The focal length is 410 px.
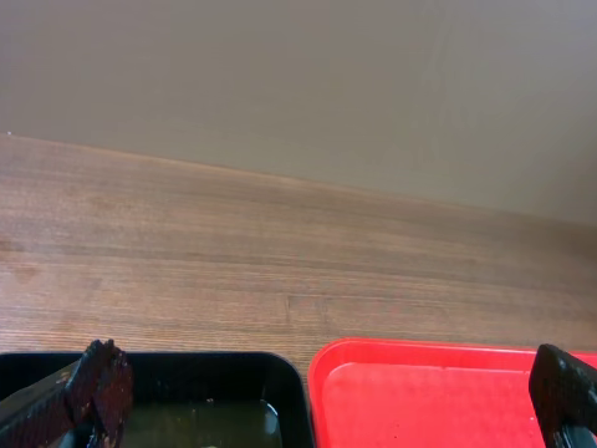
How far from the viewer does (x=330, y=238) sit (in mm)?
495

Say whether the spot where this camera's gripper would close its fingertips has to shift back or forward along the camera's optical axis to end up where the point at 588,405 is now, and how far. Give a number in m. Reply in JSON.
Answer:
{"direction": "back", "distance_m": 0.025}

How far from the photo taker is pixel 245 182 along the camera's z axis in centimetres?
57.9

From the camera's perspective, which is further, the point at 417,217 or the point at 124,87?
the point at 417,217

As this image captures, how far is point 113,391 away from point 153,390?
18.7cm

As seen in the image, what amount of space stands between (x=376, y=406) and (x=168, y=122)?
1.490 ft

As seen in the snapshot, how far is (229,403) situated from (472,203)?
22.44 inches

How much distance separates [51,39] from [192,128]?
0.187 metres

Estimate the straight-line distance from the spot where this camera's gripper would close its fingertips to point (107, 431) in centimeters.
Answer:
4.9

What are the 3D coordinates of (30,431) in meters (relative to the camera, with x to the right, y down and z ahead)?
(-0.044, 0.034, 0.069)

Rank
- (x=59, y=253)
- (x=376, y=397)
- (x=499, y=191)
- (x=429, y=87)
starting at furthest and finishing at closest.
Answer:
(x=499, y=191) > (x=429, y=87) > (x=59, y=253) > (x=376, y=397)

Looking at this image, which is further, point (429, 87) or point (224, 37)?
point (429, 87)

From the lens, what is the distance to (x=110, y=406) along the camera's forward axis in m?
0.091

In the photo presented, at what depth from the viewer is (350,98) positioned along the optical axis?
1.892 feet

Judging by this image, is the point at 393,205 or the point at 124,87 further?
the point at 393,205

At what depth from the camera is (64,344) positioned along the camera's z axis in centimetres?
29.5

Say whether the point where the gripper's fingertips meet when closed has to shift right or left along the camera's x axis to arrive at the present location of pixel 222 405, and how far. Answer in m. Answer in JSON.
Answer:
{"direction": "left", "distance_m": 0.057}

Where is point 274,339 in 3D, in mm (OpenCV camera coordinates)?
(-20, 95, 336)

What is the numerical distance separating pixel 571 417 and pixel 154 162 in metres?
0.570

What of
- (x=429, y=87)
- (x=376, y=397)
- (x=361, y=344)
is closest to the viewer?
(x=376, y=397)

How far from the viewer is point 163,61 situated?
0.529 m

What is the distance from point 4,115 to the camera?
54.4 cm

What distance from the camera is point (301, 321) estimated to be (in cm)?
36.0

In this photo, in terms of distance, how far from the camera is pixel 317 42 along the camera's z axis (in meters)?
0.534

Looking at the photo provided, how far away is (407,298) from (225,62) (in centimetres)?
37.7

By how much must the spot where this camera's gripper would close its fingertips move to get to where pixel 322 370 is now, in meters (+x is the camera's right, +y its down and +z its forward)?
(0.012, 0.078, 0.213)

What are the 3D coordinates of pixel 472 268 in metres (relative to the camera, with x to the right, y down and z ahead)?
(0.224, 0.057, 0.503)
